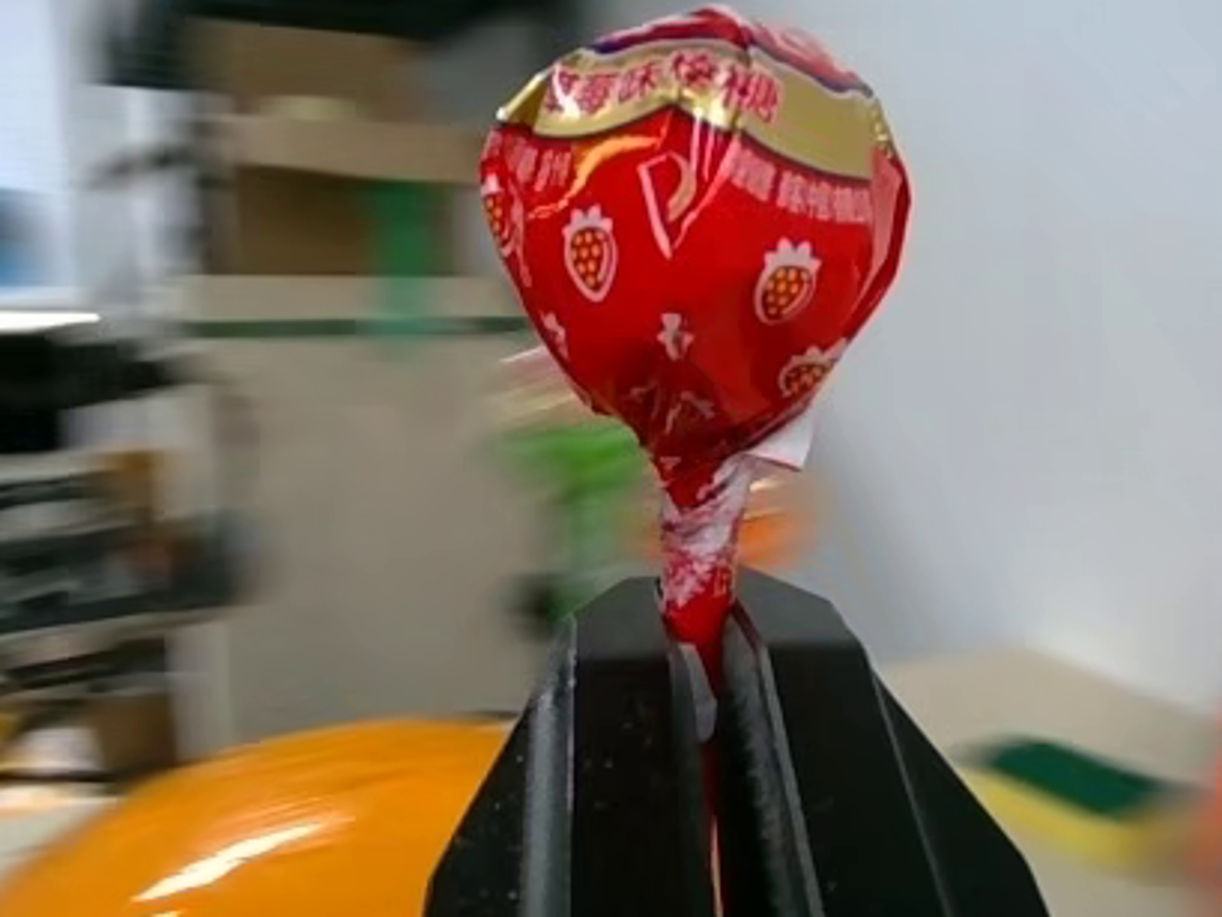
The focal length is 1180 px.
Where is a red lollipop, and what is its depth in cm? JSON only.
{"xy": [697, 210], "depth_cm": 7.9}
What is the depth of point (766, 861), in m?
0.065
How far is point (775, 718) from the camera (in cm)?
7.3
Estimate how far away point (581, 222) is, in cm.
8.4
